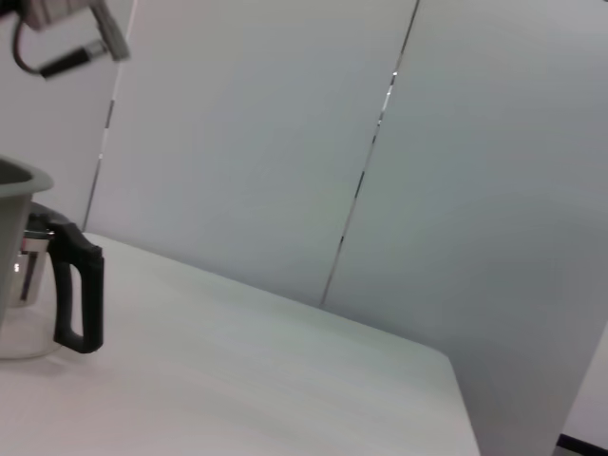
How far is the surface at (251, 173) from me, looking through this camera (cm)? 86.5 centimetres
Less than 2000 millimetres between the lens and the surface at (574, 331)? yes
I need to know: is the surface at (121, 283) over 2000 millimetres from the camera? no
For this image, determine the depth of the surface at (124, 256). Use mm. 836 millimetres
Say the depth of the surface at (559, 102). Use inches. 31.9 inches
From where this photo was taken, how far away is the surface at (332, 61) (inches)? 32.5 inches
